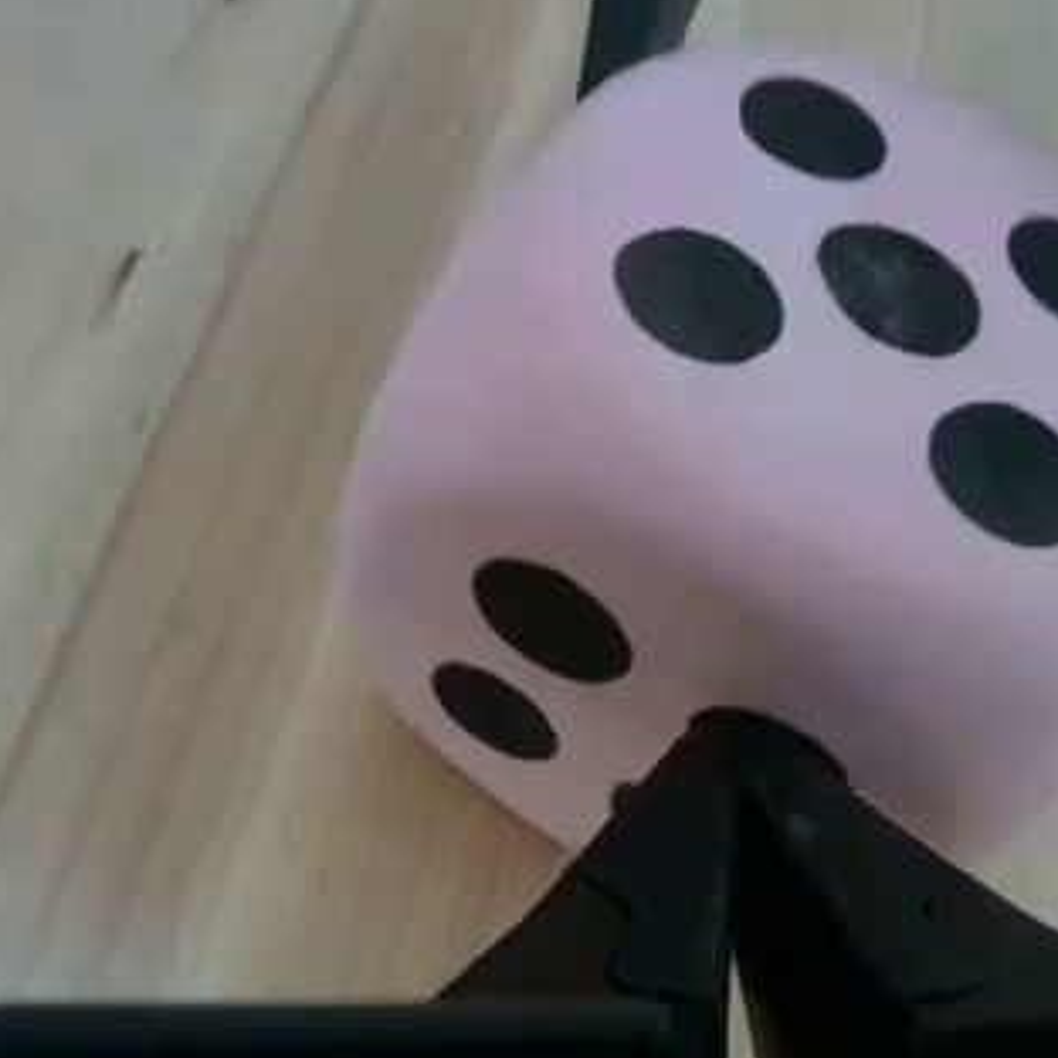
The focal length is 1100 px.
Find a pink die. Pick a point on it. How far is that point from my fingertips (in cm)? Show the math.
Where the fingertips would meet: at (740, 786), depth ≈ 11.0 cm
Pink die: at (791, 445), depth ≈ 9.3 cm
Forward = object depth − fingertip depth = 9.3 − 11.0 = -1.7 cm
Right of the fingertips ≈ 0.3 cm
Down from the fingertips ≈ -3.2 cm
Total distance = √(forward² + right² + down²) = √((-1.7)² + 0.3² + (-3.2)²) = 3.6 cm
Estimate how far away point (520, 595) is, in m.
0.109
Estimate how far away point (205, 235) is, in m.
0.191
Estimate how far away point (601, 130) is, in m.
0.108
